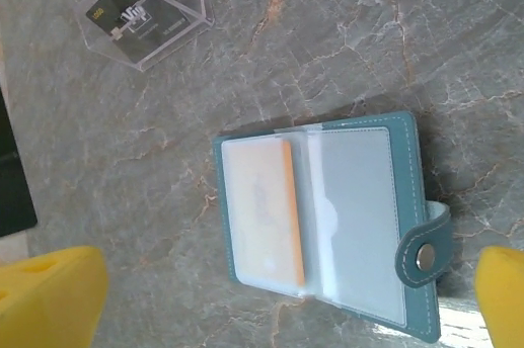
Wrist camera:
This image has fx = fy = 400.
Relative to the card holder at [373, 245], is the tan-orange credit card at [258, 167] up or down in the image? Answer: up
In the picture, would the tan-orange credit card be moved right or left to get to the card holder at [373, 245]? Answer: right
